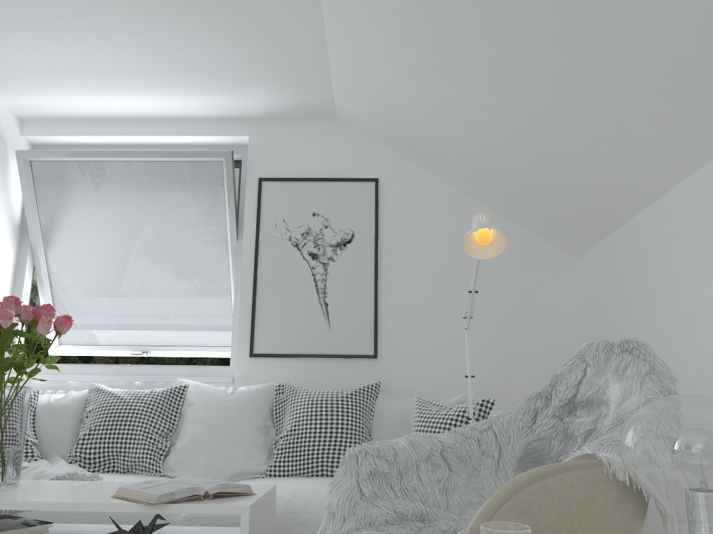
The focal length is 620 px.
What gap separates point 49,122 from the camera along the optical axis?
12.6ft

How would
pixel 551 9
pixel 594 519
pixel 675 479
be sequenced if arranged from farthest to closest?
pixel 551 9 > pixel 594 519 > pixel 675 479

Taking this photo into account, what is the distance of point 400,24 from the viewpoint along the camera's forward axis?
98.1 inches

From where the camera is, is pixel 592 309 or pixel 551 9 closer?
pixel 551 9

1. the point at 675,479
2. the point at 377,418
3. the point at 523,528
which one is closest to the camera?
the point at 675,479

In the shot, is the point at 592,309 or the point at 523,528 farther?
the point at 592,309

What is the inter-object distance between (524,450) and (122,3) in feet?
8.04

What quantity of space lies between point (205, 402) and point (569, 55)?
7.20 ft

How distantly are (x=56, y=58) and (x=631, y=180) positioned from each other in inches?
111

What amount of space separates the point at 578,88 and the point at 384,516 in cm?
159

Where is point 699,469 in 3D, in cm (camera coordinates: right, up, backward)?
(38, -23, -69)

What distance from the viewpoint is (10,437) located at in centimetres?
190

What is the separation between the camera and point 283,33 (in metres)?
2.91

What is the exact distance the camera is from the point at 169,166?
145 inches

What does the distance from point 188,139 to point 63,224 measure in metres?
0.94

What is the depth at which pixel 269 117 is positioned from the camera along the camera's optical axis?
377cm

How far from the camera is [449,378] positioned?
3.43 meters

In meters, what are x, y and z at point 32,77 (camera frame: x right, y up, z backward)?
(-1.75, 1.03, -3.34)

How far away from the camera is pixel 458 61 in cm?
248

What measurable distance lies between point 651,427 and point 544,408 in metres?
1.05

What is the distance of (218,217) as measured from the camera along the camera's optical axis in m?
3.78

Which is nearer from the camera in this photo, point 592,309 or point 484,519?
point 484,519

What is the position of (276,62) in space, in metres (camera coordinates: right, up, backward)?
(-0.41, 1.05, -3.16)
